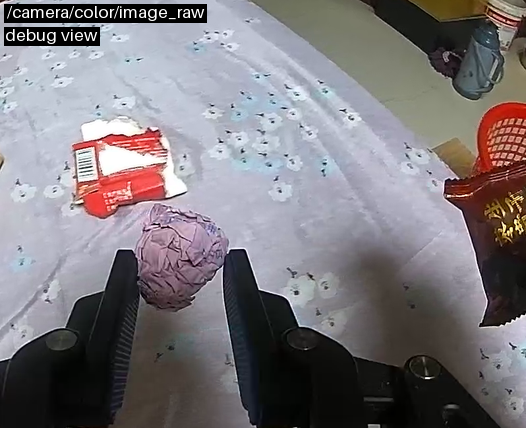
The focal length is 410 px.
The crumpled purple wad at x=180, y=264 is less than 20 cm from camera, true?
Yes.
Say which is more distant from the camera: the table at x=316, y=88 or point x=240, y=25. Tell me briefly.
Looks like point x=240, y=25.
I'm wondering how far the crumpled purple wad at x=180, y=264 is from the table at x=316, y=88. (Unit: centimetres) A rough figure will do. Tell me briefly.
Looks like 35 cm.
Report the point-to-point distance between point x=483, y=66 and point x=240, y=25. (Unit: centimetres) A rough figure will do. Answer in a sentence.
The distance is about 154 cm.
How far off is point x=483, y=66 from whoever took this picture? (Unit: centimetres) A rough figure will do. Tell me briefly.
Around 156 cm.
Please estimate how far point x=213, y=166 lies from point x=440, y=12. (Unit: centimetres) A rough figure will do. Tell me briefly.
Close to 194 cm.
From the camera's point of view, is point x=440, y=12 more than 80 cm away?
Yes.
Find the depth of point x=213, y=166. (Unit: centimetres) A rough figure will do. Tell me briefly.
35 cm, roughly.
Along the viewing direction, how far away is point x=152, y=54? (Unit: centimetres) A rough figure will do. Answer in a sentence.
Its depth is about 46 cm.
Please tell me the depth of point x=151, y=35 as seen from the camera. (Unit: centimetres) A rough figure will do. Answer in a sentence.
It's about 48 cm away.
